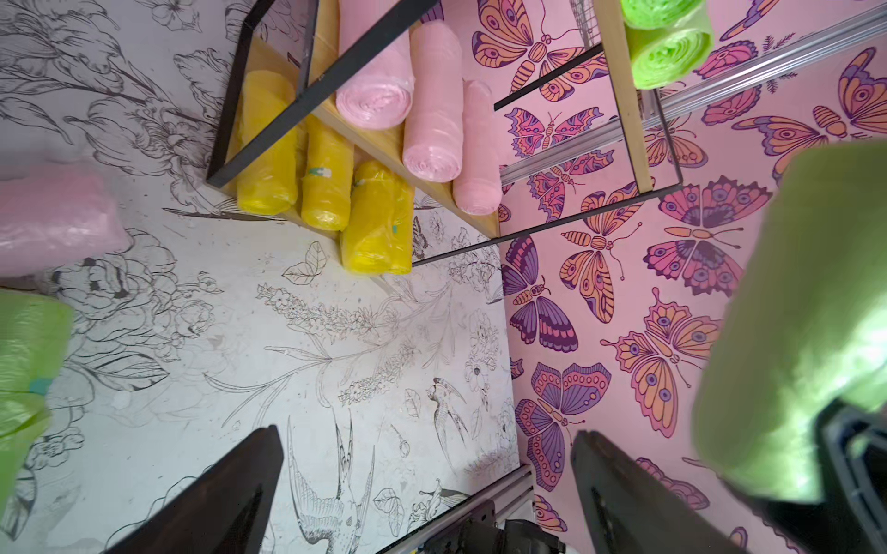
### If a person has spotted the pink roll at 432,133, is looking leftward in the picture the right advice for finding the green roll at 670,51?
No

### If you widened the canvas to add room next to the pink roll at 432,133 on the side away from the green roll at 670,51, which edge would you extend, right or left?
Left

